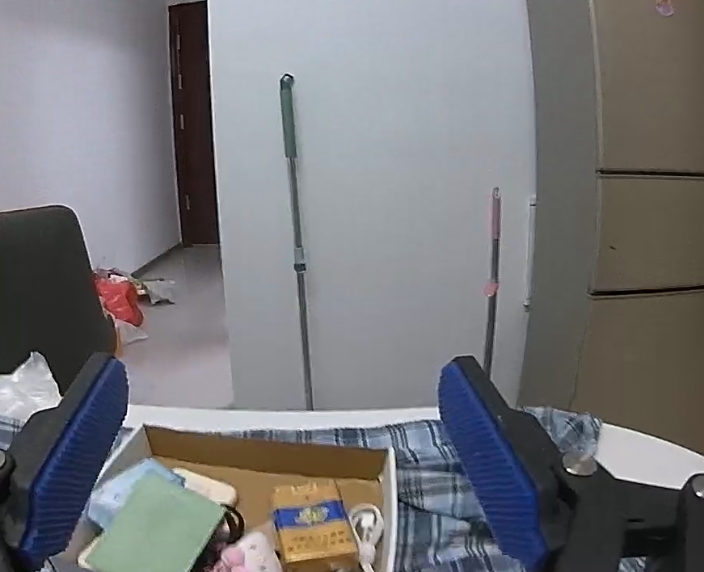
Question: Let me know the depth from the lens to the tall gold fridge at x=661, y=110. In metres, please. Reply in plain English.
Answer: The tall gold fridge at x=661, y=110 has a depth from the camera of 0.830 metres.

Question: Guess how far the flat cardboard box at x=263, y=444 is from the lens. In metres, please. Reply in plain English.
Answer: The camera is separated from the flat cardboard box at x=263, y=444 by 0.433 metres.

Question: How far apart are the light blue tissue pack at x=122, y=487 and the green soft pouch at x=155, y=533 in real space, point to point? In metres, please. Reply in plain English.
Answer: The green soft pouch at x=155, y=533 lies at a distance from the light blue tissue pack at x=122, y=487 of about 0.055 metres.

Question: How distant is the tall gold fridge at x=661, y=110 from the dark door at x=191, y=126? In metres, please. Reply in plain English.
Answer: Going straight from the dark door at x=191, y=126 to the tall gold fridge at x=661, y=110 covers 3.832 metres.

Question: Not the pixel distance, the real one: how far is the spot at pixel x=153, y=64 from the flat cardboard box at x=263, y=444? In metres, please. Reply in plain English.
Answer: The estimated distance from the flat cardboard box at x=263, y=444 to the spot at pixel x=153, y=64 is 3.899 metres.

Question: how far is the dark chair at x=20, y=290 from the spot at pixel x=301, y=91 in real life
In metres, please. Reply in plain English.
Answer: The actual distance between the spot at pixel x=301, y=91 and the dark chair at x=20, y=290 is close to 0.928 metres.

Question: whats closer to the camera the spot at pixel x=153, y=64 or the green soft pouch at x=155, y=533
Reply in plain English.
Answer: Between the spot at pixel x=153, y=64 and the green soft pouch at x=155, y=533, the lens is nearest to the green soft pouch at x=155, y=533.

